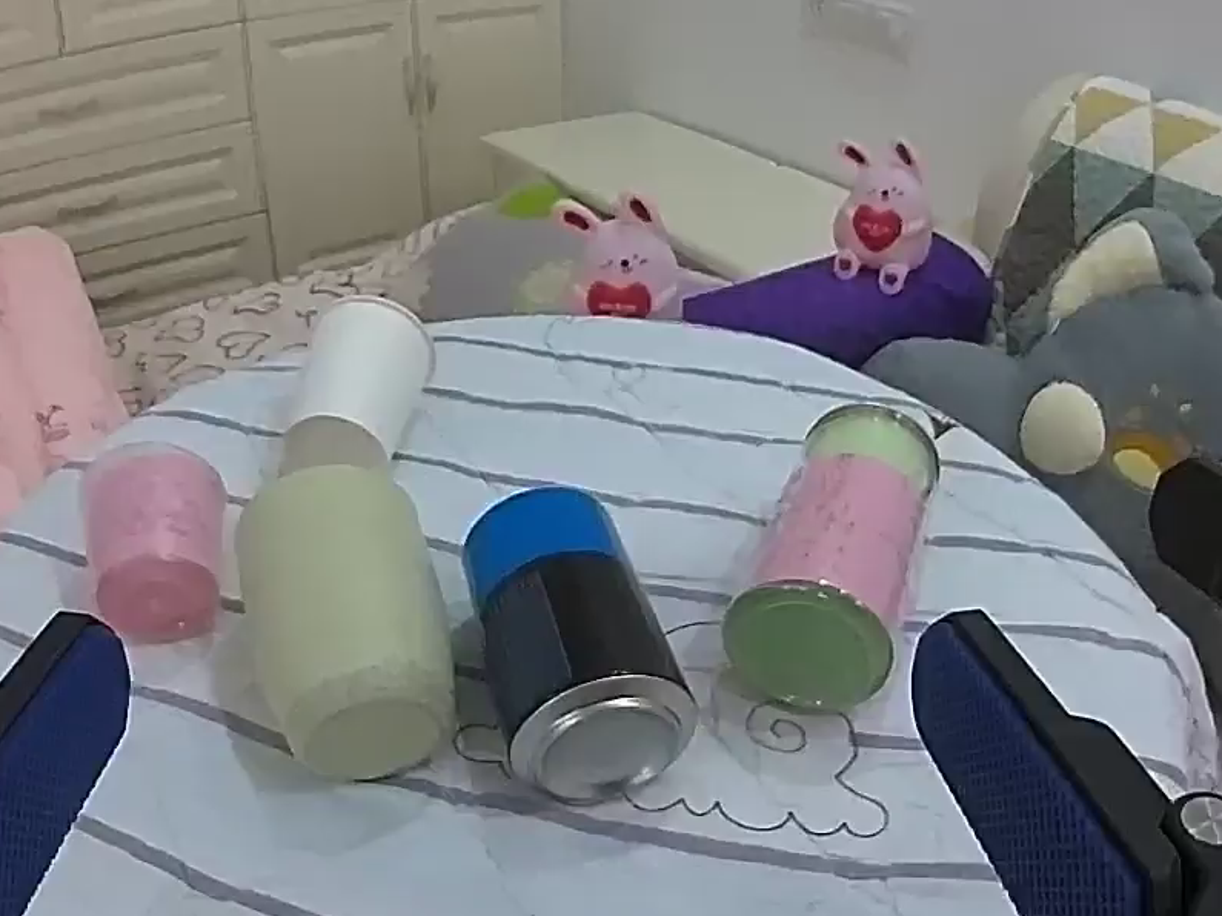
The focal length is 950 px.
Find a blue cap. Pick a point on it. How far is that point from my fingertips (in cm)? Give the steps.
Where the fingertips would meet: pixel (514, 594), depth ≈ 13.1 cm
Blue cap: pixel (538, 524), depth ≈ 35.5 cm
Ahead = object depth − fingertip depth = 35.5 − 13.1 = 22.4 cm
Right of the fingertips ≈ 0.9 cm
Down from the fingertips ≈ 3.2 cm
Straight-line distance = √(ahead² + right² + down²) = √(22.4² + 0.9² + 3.2²) = 22.6 cm
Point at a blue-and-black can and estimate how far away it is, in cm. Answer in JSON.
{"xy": [598, 712], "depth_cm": 28.2}
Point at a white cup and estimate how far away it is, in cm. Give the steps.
Location: (368, 365)
Opposite edges: (309, 357), (421, 390)
Span in pixels = √((421 − 309)² + (390 − 357)²) = 117 px
True span ≈ 6.1 cm
Distance from the camera = focal length × true span / span in pixels = 950 × 6.1 / 117 = 49.5 cm
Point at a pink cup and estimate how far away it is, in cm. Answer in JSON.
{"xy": [154, 503], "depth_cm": 37.8}
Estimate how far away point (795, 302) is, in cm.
96.3
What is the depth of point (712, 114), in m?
1.868
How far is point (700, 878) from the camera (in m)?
0.273
